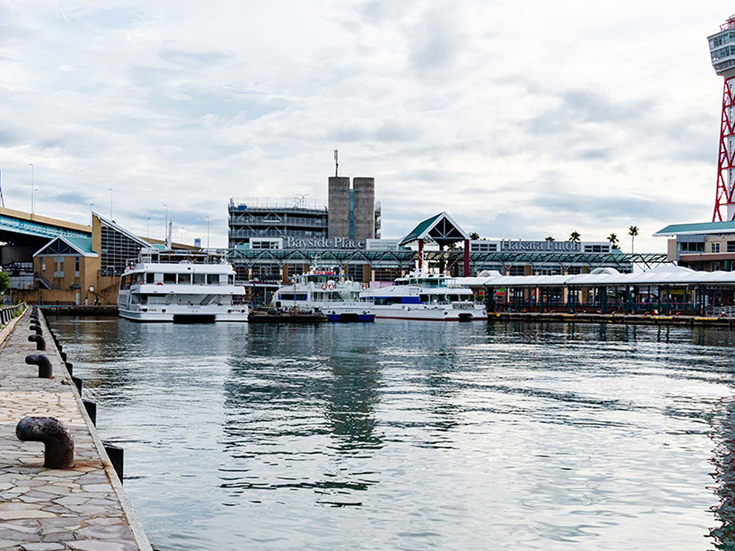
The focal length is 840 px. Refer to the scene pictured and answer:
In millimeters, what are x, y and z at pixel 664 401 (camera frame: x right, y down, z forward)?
(8429, 3591, 24030)

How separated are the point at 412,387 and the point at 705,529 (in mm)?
15928

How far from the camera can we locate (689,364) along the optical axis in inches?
1439

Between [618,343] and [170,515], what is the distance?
45408 millimetres

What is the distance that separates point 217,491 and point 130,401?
10478 millimetres

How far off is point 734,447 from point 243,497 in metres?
10.0

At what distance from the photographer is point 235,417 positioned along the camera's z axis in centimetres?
1997

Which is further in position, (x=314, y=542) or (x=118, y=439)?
(x=118, y=439)

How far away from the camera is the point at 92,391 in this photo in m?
24.4

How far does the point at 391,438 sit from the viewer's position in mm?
17428

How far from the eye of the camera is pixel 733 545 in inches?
423

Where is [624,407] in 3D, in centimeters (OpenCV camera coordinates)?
(689, 354, 2272)

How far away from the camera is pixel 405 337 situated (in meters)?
59.3

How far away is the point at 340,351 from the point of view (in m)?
43.7

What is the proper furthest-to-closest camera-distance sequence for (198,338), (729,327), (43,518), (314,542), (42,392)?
(729,327)
(198,338)
(42,392)
(314,542)
(43,518)

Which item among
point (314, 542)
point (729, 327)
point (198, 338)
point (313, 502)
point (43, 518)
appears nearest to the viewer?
point (43, 518)

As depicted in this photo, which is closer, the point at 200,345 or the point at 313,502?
the point at 313,502

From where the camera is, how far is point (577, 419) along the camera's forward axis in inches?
806

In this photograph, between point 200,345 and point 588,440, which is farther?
point 200,345

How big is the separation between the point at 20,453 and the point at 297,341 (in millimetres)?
43453

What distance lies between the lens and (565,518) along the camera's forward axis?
11733 millimetres

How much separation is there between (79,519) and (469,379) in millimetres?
23382

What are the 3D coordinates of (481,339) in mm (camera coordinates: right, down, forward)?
(7747, 4361, 57305)
